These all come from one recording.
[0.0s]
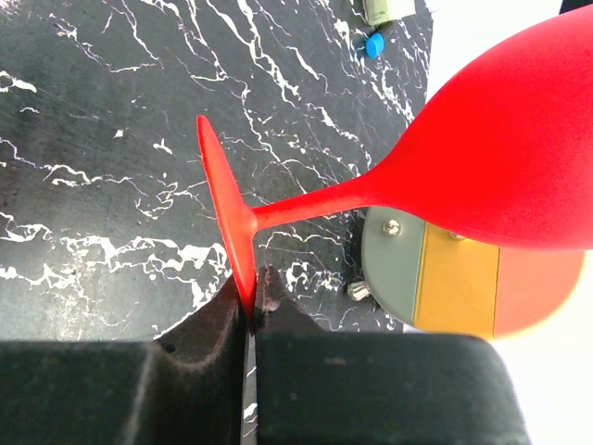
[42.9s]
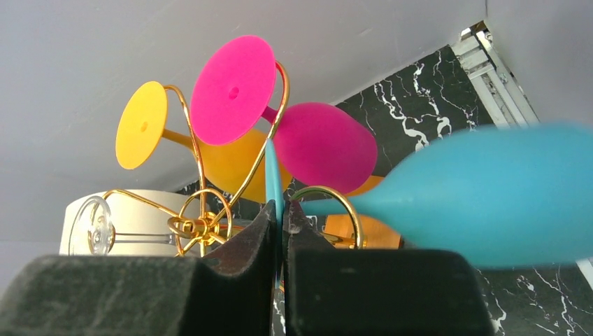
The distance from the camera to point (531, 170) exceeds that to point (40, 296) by 11.1 centimetres.
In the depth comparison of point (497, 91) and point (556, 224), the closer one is point (556, 224).
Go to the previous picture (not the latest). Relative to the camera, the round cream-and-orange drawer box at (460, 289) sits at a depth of 43.9 centimetres.
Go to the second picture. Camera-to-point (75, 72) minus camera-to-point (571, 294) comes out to 6.2 centimetres.
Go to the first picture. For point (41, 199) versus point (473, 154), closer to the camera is point (473, 154).
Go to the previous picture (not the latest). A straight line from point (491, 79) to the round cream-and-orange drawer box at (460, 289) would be 35.4 centimetres long.
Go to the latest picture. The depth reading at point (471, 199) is 14.5 centimetres.
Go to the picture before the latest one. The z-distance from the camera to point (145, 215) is 26.8 centimetres.
